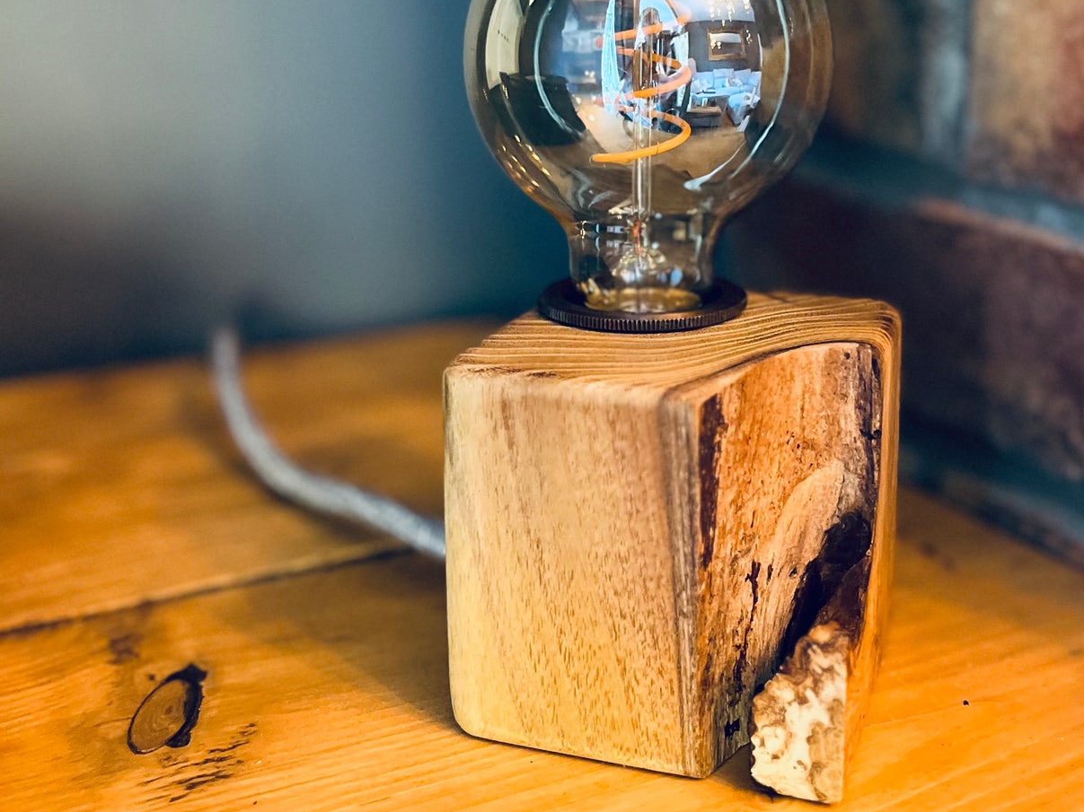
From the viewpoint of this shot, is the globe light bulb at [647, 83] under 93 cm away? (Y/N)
Y.

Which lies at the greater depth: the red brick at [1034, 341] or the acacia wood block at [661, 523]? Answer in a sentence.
Checking the red brick at [1034, 341] against the acacia wood block at [661, 523], the farther from the camera turns out to be the red brick.

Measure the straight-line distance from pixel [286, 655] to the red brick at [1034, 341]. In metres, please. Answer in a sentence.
The distance separating pixel [286, 655] and the red brick at [1034, 341] is roughly 0.228 m.

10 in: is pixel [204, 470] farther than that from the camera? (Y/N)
Y.

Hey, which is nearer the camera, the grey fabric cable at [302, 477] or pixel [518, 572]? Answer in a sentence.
Between pixel [518, 572] and the grey fabric cable at [302, 477], the nearer to the camera turns out to be pixel [518, 572].

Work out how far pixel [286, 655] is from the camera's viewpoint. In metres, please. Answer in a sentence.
Relative to the camera, pixel [286, 655] sits at a depth of 0.495 m.

